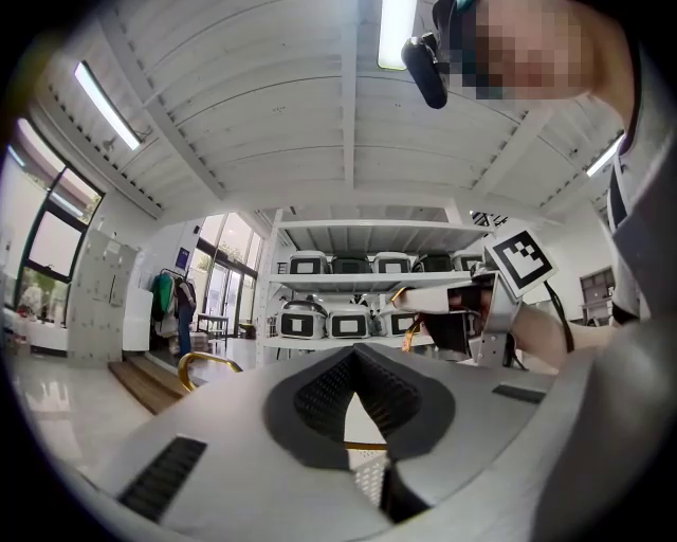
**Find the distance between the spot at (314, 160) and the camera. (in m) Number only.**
1.7

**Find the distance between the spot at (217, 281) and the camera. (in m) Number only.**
3.5

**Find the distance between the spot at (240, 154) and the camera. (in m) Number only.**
1.4

